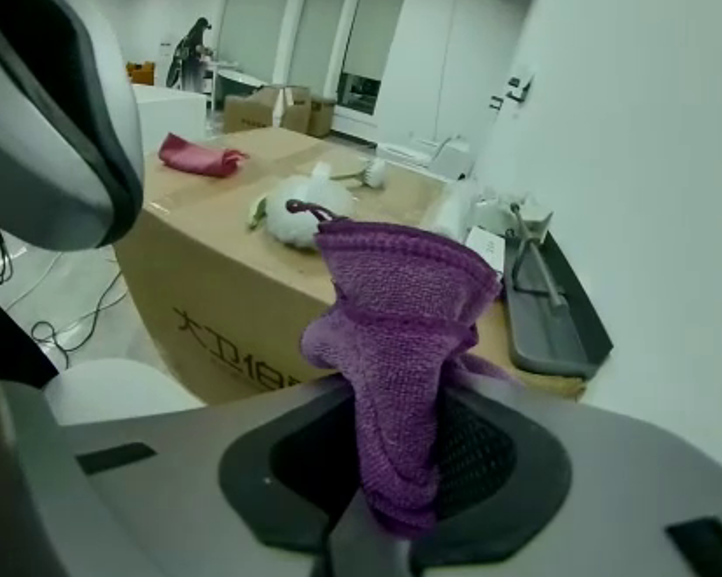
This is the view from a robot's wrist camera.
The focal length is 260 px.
<question>What's the depth to the point at 280,90? Round it. Write numbers in words.</question>
<answer>Two hundred twenty-five centimetres.</answer>
<question>What's the depth to the point at 168,319? Round it. Write numbers in words.</question>
<answer>Forty-nine centimetres.</answer>
<question>What's the depth to the point at 299,13? Round it. Write numbers in words.</question>
<answer>Two hundred fifty-seven centimetres.</answer>
<question>What's the depth to the point at 282,104? Round it. Write numbers in words.</question>
<answer>Two hundred twenty-seven centimetres.</answer>
<question>What's the depth to the point at 597,284? Round it. Write numbers in words.</question>
<answer>Twenty-six centimetres.</answer>
